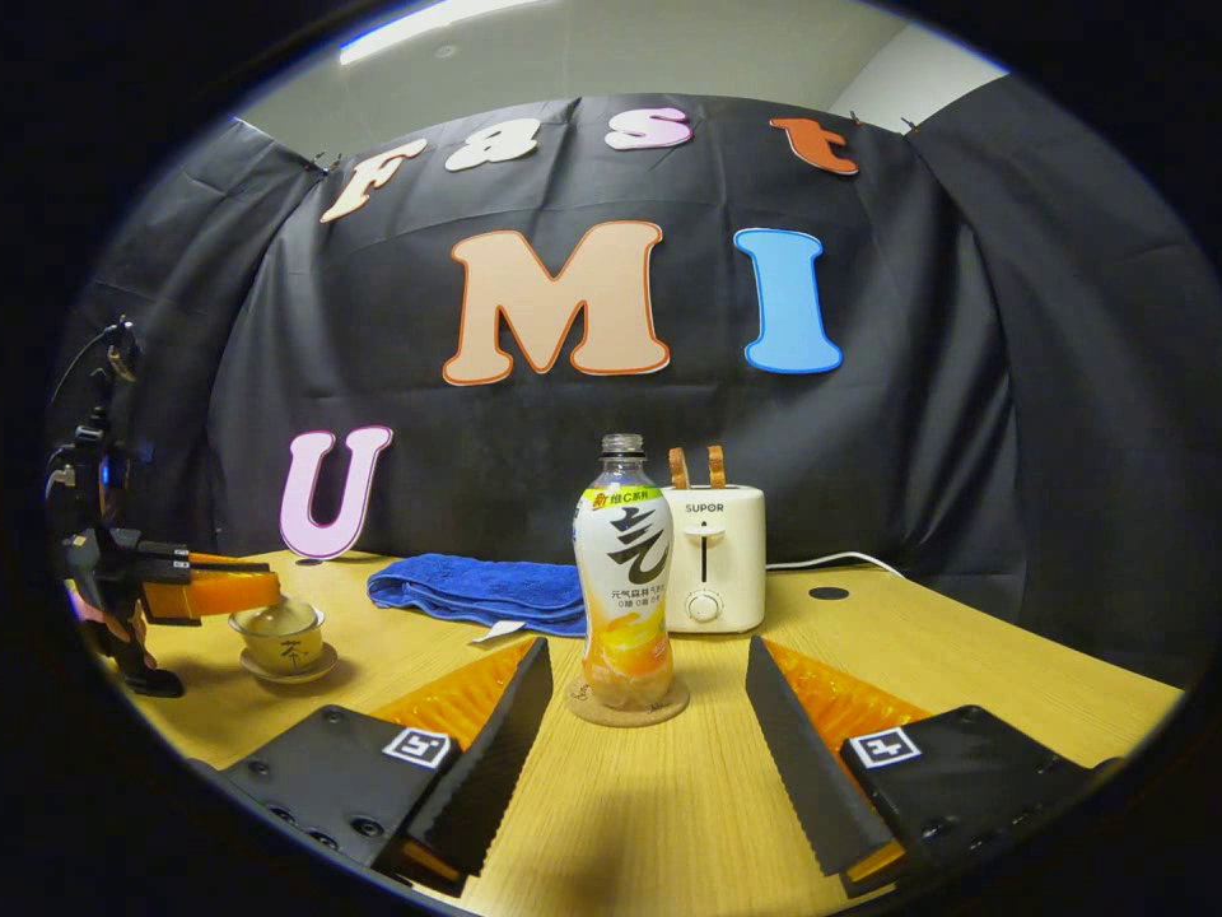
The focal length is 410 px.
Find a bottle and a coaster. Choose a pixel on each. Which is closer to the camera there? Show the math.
Bottle: pixel (624, 517), depth ≈ 22.3 cm
Coaster: pixel (579, 696), depth ≈ 25.4 cm
Comparison: 22.3 < 25.4
Closer to the camera: bottle
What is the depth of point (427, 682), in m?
0.247
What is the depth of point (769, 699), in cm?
11.2
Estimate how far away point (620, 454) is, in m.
0.246
